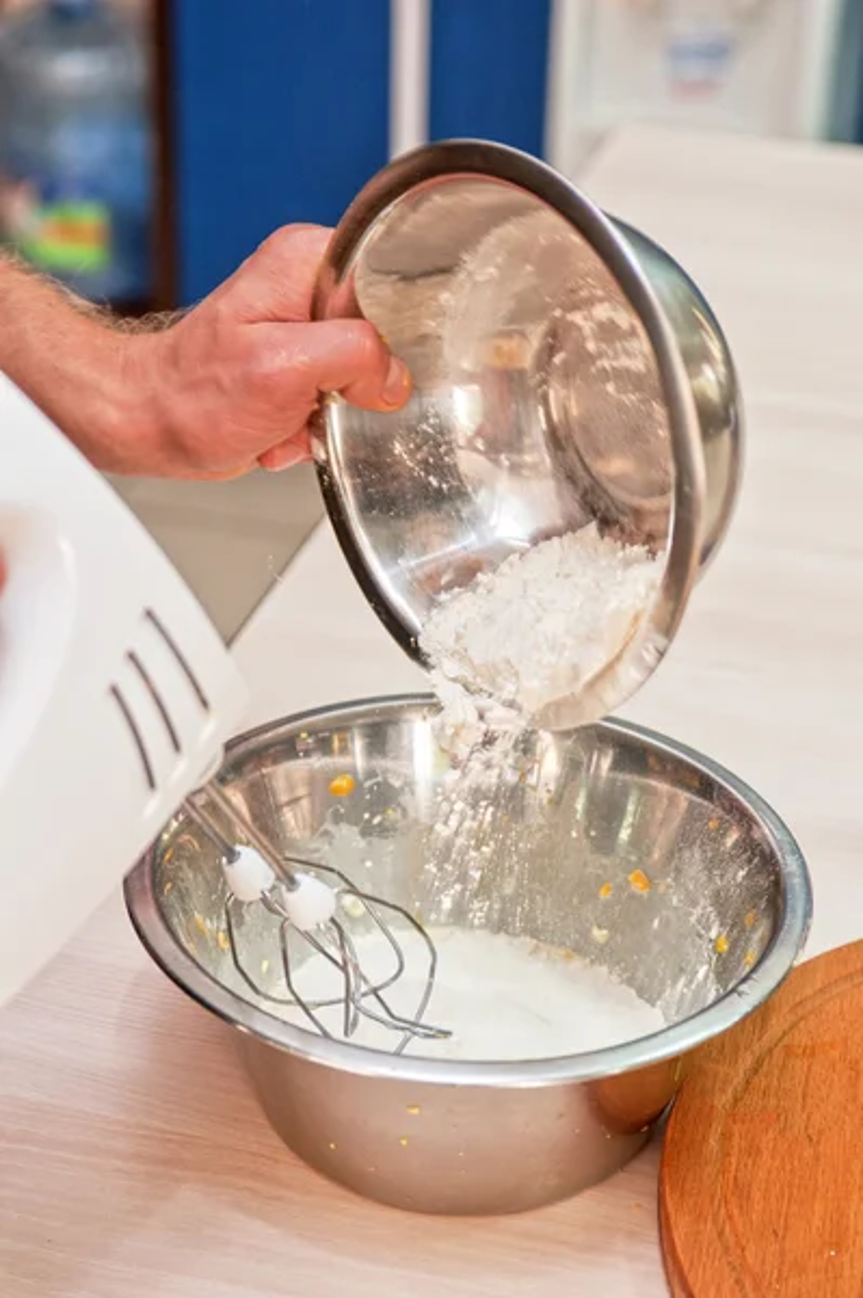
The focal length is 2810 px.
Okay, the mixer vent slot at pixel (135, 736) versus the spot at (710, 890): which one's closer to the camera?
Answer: mixer vent slot at pixel (135, 736)
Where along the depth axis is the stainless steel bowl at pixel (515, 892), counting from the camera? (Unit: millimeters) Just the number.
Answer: 1101
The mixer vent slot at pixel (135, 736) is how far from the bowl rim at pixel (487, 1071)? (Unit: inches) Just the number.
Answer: 6.2
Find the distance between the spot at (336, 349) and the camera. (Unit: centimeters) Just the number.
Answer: 101.2
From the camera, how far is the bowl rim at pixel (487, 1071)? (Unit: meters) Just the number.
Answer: 0.900
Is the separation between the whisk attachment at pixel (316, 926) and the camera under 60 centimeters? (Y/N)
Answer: N.
